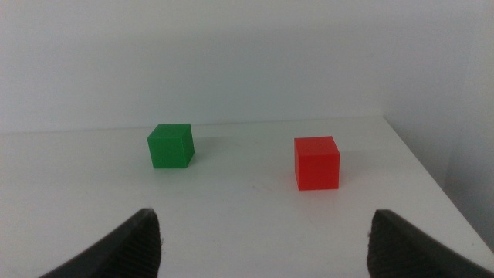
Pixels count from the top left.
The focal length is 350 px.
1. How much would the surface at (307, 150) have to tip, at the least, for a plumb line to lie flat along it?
86°
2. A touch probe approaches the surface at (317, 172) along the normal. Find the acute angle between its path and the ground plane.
8°
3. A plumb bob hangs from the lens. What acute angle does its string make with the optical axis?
65°
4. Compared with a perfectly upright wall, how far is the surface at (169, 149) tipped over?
5°
